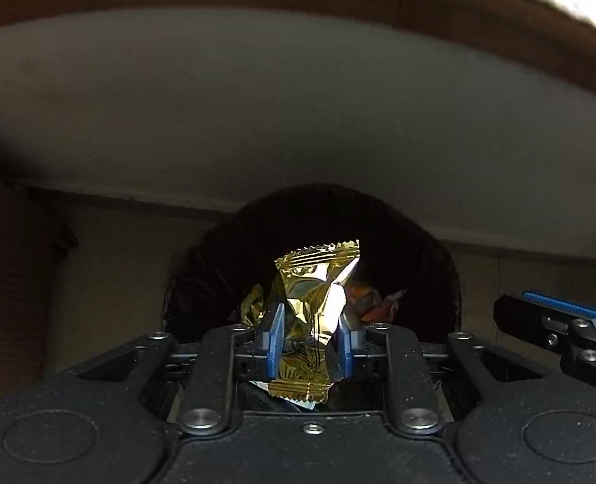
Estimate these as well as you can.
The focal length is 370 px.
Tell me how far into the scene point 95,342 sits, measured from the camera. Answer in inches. 28.2 in.
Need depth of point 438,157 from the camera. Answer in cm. 43.9 cm.
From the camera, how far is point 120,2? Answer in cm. 17.5 cm.
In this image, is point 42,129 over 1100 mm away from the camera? No.
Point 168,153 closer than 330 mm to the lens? No.
